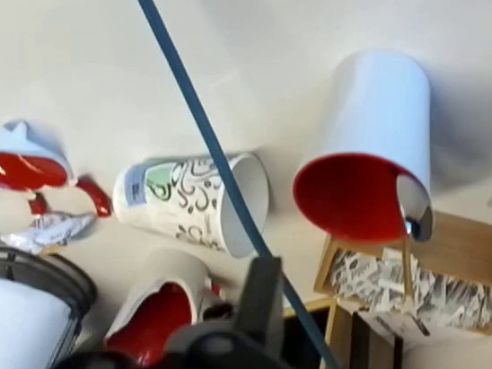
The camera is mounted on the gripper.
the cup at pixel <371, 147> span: 5.3 inches
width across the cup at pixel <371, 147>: 3.0 inches
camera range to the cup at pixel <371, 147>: 15.4 inches
